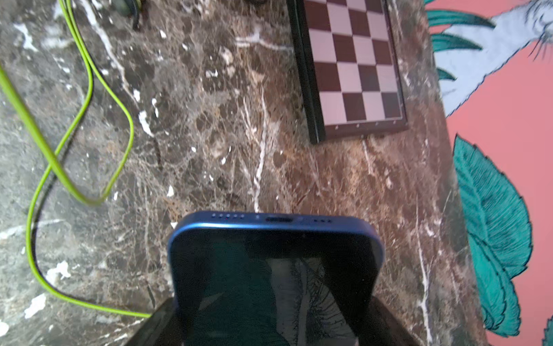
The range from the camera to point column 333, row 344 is 8.8 cm.
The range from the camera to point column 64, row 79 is 17.0 cm.
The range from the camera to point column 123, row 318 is 17.2 cm.
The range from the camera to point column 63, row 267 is 15.9 cm.
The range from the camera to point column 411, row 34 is 38.4 cm.
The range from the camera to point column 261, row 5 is 25.7 cm.
